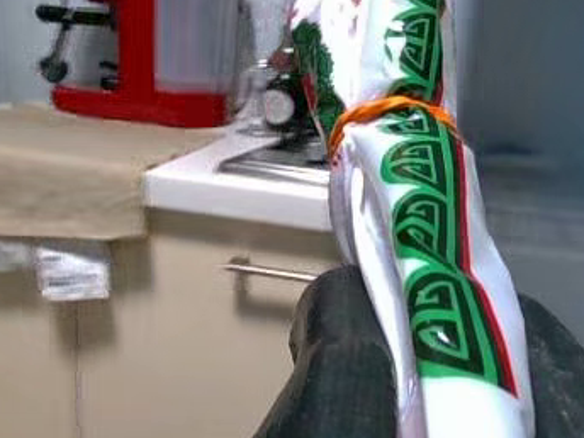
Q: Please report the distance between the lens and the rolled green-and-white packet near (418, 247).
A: 7.1 centimeters
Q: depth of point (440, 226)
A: 7.4 centimeters
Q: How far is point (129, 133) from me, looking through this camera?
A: 89.7 centimeters
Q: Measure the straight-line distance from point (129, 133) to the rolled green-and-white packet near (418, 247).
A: 86.0 centimeters
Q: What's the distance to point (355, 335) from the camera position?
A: 6.9 centimeters
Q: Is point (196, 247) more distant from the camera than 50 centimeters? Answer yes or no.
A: yes
